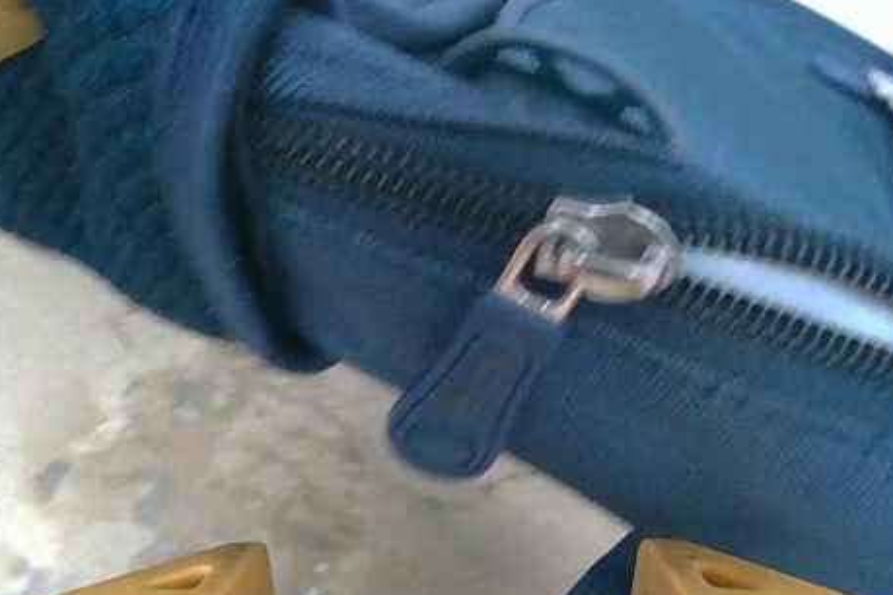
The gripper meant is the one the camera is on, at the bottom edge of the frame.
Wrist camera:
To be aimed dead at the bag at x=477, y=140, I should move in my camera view up.
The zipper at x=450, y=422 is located 2 centimeters from the end effector's fingertips.
